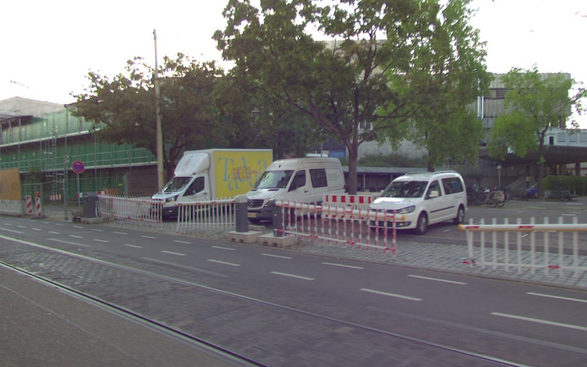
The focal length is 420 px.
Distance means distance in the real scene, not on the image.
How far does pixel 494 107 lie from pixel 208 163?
45546mm

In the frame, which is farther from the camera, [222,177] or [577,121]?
[577,121]

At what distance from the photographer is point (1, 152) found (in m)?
48.5

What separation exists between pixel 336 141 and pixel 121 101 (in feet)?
37.1

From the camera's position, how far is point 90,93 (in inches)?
915

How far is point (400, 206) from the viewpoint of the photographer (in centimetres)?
1225

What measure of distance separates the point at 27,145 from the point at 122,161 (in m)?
16.9

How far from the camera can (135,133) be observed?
2388 cm

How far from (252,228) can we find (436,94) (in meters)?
7.17

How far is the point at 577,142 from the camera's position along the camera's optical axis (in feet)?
155

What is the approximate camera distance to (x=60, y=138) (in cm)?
3768

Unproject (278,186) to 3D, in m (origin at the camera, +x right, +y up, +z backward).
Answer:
(-0.55, -0.12, -16.45)

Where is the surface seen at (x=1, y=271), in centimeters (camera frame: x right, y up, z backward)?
(-545, -159, -801)

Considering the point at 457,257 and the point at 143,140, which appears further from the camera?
the point at 143,140

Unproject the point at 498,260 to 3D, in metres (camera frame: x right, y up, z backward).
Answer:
(4.31, -1.58, -8.71)

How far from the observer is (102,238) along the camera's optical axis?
14.0m

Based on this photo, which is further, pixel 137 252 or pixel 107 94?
pixel 107 94

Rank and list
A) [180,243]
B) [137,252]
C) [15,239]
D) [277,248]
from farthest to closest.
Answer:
[15,239] > [180,243] > [277,248] > [137,252]

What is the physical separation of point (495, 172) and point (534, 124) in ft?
50.2

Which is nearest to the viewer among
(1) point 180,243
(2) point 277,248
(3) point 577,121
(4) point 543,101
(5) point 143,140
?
(2) point 277,248

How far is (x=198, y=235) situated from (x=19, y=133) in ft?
135

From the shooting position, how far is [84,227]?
1881 centimetres

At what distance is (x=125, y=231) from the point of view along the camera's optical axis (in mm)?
16952
